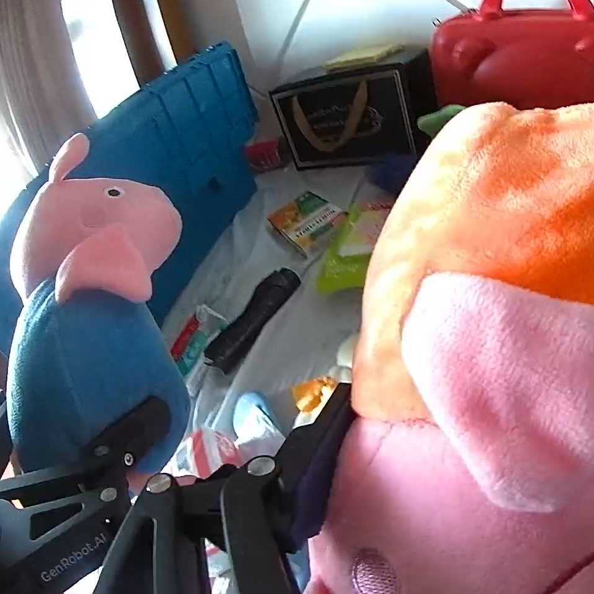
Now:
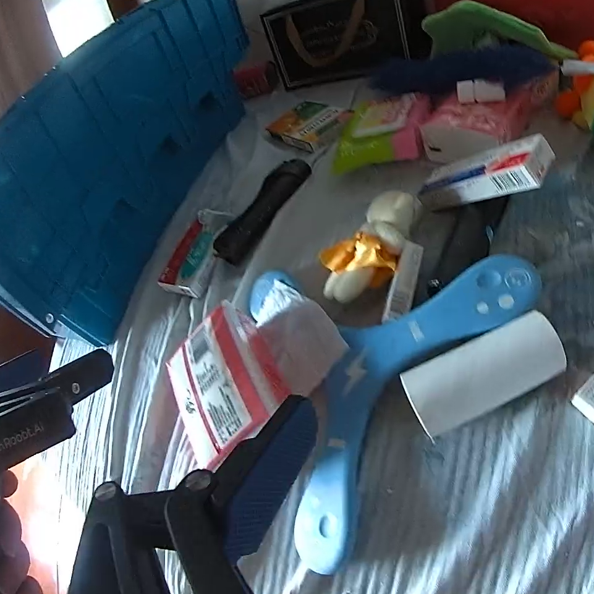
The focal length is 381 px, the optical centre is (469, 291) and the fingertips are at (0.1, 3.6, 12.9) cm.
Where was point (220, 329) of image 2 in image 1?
[198, 453]
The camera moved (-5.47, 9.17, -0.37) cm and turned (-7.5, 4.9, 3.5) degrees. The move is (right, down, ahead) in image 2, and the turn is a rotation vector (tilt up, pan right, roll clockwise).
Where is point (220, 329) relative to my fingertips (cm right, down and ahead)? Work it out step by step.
Same point in image 1: (198, 453)
Lens distortion: too large to triangulate
Depth ≈ 23.7 cm
Right of the camera ≈ -18.5 cm
Down from the camera ≈ 2.8 cm
Offset = (right, down, depth) − fingertips = (-18.5, 2.8, 23.7) − (0.1, 3.6, 12.9) = (-18.6, -0.8, 10.8) cm
Is that point where the fingertips would close? no
